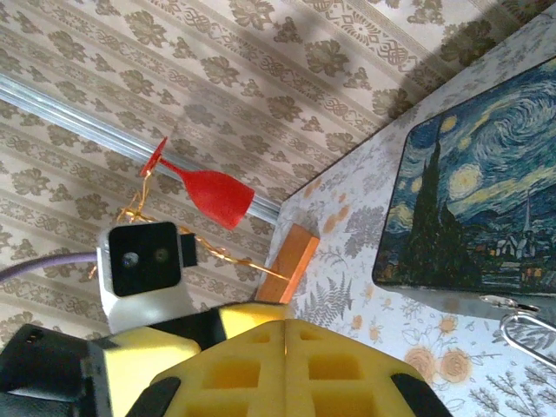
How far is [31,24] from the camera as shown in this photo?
24.62 inches

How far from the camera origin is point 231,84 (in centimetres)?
63.2

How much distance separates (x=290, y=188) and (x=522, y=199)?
0.685 m

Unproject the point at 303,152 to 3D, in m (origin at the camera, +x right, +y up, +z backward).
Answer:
(0.051, 0.123, -0.751)

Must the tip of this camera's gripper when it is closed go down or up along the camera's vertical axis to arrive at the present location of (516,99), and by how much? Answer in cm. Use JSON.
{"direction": "up", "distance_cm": 11.9}

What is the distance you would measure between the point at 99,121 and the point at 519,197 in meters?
0.892

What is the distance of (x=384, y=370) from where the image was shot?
65 millimetres

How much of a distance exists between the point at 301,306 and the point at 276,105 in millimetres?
375

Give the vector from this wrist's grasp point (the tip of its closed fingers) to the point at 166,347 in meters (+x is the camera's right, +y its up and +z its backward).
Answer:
(-0.043, -0.015, -0.030)

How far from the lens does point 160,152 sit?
0.524m

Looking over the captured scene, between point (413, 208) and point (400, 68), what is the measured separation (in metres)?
0.301

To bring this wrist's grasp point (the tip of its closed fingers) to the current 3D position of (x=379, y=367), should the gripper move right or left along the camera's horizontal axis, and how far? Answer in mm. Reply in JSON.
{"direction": "right", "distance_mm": 18}

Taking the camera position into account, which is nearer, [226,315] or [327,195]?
[226,315]

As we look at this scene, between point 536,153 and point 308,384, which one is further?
point 536,153

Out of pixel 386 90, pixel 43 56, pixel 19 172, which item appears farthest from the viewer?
pixel 19 172

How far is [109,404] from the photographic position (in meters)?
0.125

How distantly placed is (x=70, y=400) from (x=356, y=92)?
548mm

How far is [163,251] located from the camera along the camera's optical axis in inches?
8.07

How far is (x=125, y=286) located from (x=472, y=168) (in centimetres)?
26.2

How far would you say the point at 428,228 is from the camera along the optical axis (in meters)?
0.282

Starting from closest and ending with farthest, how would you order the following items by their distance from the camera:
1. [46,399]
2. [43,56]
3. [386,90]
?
[46,399] < [386,90] < [43,56]

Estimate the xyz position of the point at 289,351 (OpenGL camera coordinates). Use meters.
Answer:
(0.002, -0.031, -0.073)

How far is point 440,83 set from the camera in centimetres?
51.7

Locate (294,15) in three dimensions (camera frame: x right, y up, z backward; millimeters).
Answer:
(21, 279, -487)

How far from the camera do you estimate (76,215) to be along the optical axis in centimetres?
77.1

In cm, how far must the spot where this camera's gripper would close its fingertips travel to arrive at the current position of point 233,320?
9.2

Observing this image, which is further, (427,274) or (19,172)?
(19,172)
